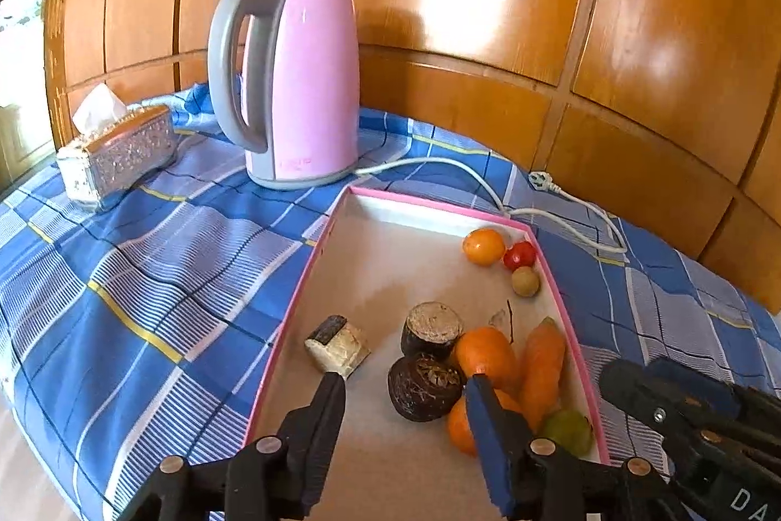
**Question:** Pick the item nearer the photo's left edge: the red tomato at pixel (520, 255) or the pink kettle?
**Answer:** the pink kettle

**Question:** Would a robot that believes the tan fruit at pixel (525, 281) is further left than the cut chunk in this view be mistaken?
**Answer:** yes

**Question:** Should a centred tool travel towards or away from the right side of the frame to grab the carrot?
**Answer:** towards

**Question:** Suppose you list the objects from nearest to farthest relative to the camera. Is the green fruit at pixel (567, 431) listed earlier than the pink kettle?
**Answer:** yes

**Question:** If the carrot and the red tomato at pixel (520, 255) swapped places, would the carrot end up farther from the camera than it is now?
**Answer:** yes

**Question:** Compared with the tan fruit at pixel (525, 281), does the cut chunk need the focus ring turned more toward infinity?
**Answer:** no

